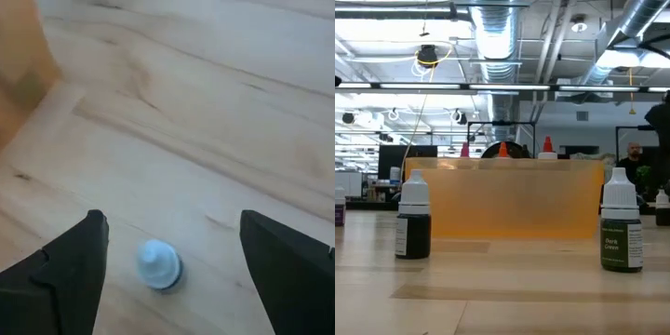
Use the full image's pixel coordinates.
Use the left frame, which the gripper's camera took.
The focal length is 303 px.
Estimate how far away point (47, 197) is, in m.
0.18
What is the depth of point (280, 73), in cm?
18.5
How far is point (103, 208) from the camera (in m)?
0.17
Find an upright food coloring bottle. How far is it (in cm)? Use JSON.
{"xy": [159, 263], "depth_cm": 10.7}
